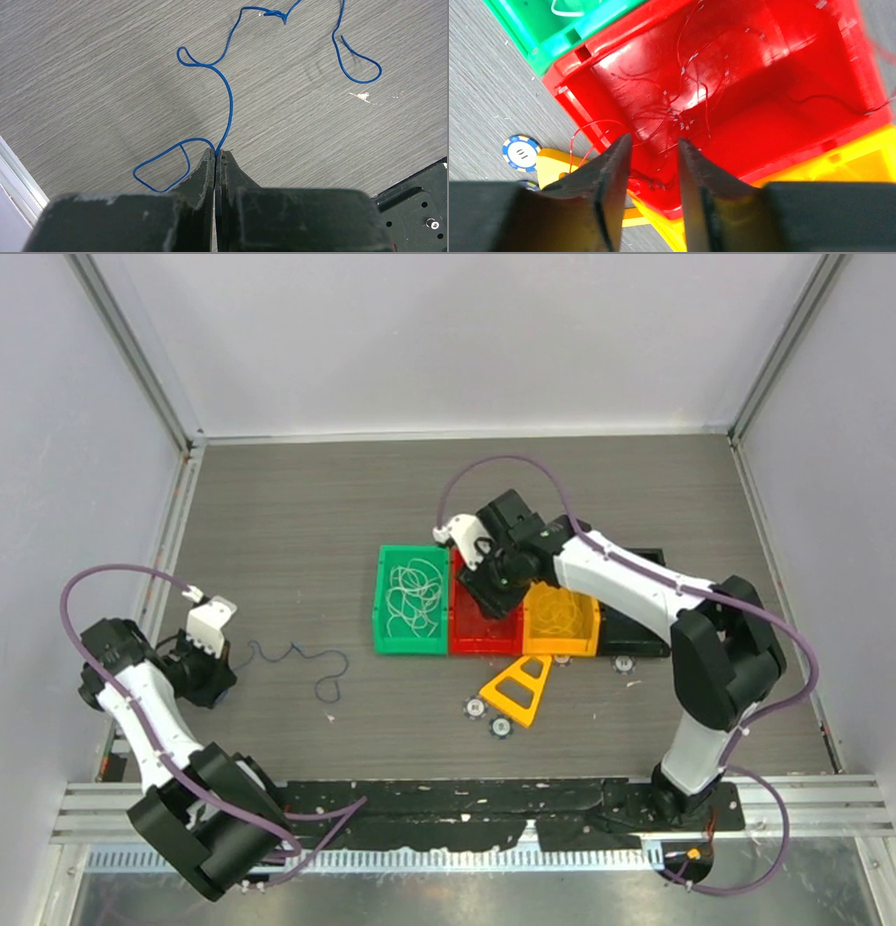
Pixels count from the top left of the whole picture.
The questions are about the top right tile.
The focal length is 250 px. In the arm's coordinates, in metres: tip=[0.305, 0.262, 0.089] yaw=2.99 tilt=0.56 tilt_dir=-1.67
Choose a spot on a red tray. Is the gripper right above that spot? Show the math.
Red tray: at (858, 60)
Where the gripper would land: (658, 106)
Gap right in the image ≈ 0.104 m
Gap up in the image ≈ 0.049 m
Image right, in the arm's axes = (cos(yaw), sin(yaw)) = (cos(2.99), sin(2.99)) = (-0.989, 0.151)
Image up, in the arm's axes = (-sin(yaw), cos(yaw)) = (-0.151, -0.989)
Move = gap right × image right + gap up × image up = 0.104 × (-0.989, 0.151) + 0.049 × (-0.151, -0.989) = (-0.110, -0.033) m
New position = tip + move = (0.305, 0.262) + (-0.110, -0.033) = (0.195, 0.229) m
Length of the move = √((-0.110)² + (-0.033)²) = 0.115 m
Lined up (within 0.02 m)? 0.115 ≥ 0.02, so no
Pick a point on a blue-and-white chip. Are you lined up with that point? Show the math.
Blue-and-white chip: at (521, 152)
Where the gripper would land: (658, 106)
Gap right in the image ≈ -0.132 m
Gap up in the image ≈ -0.050 m
Image right, in the arm's axes = (cos(yaw), sin(yaw)) = (cos(2.99), sin(2.99)) = (-0.989, 0.151)
Image up, in the arm's axes = (-sin(yaw), cos(yaw)) = (-0.151, -0.989)
Move = gap right × image right + gap up × image up = -0.132 × (-0.989, 0.151) + (-0.050) × (-0.151, -0.989) = (0.138, 0.030) m
New position = tip + move = (0.305, 0.262) + (0.138, 0.030) = (0.443, 0.292) m
Length of the move = √(0.138² + 0.030²) = 0.141 m
Lined up (within 0.02 m)? 0.141 ≥ 0.02, so no
